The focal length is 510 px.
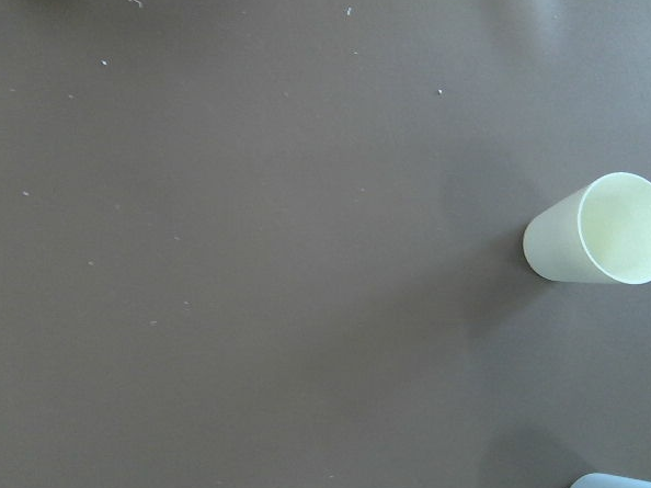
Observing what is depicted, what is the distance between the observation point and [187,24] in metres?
0.40

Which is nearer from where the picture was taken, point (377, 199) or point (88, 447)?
point (88, 447)

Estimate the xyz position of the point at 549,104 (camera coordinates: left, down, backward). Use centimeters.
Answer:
(-19.5, -12.1, -44.6)

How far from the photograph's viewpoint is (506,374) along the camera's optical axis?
0.40 m

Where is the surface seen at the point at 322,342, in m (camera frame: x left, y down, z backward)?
(0.002, 0.073, -0.374)

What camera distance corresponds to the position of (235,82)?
39.6 centimetres

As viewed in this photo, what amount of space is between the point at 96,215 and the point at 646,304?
17.49 inches

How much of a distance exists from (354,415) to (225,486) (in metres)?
0.10

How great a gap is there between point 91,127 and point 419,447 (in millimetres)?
335

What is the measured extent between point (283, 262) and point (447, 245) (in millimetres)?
132

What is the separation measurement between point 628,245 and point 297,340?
26.3 centimetres

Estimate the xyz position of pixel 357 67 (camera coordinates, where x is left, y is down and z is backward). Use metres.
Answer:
(-0.026, -0.144, -0.418)

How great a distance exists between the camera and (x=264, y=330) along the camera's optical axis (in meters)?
0.37

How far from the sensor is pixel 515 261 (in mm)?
415

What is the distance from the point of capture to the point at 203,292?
1.196 ft

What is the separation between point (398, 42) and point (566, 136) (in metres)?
0.17

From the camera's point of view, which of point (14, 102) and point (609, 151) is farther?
point (609, 151)

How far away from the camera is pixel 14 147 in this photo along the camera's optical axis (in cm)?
35.8

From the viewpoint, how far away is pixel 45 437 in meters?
0.33

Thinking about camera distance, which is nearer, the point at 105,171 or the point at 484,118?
the point at 105,171

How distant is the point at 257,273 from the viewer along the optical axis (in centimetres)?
37.4

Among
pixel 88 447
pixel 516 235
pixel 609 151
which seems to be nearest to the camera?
pixel 88 447

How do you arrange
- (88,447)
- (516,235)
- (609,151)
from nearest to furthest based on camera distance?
(88,447) < (516,235) < (609,151)
